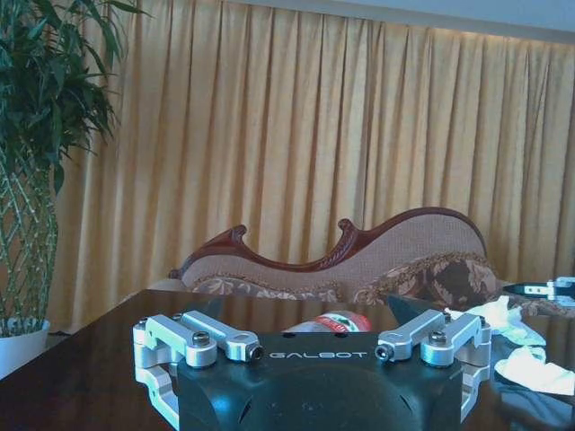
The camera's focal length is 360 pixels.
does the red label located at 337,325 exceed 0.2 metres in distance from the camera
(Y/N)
Y.
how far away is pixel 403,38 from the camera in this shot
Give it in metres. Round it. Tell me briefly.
Depth: 2.5 metres.
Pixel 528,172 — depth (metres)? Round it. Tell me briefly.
Roughly 2.6 metres.
